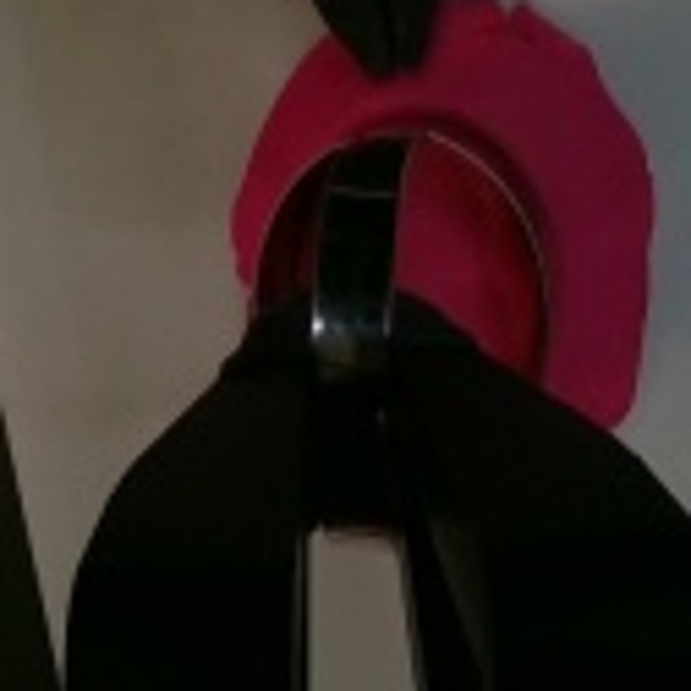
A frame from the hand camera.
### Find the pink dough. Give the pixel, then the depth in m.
(x=540, y=123), 0.174 m

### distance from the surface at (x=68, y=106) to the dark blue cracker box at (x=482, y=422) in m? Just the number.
no dark blue cracker box in this image

